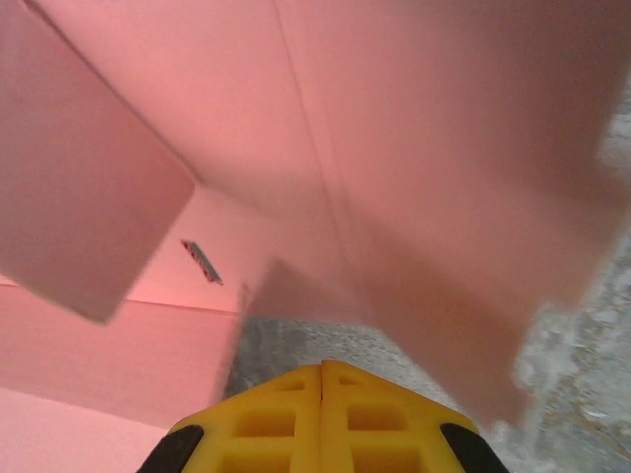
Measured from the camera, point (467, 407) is 20.0 cm away.
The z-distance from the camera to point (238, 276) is 11.0 cm.
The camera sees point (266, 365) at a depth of 20.9 cm.
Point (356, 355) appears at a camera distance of 20.6 cm.
